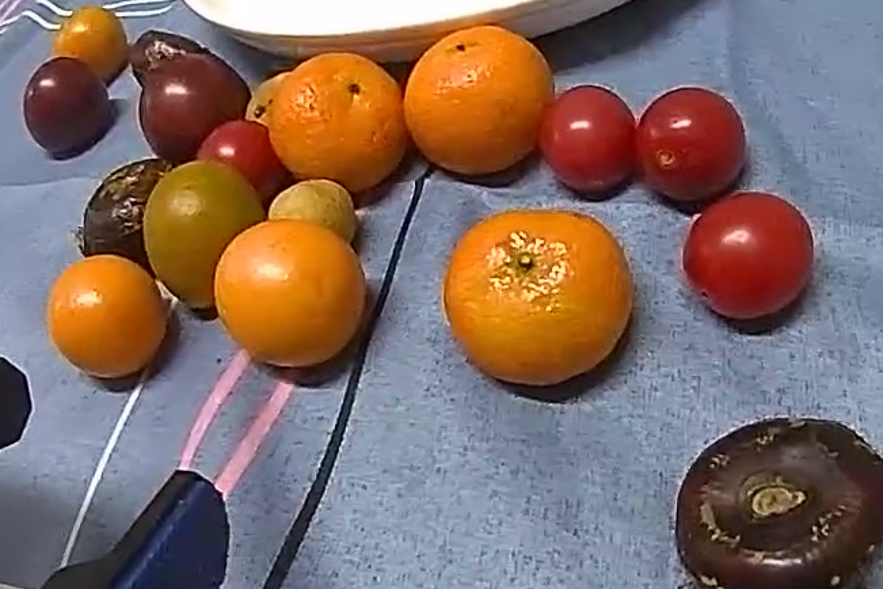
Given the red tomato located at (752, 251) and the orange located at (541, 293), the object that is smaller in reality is the red tomato.
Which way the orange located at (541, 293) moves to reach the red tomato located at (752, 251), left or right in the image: right.
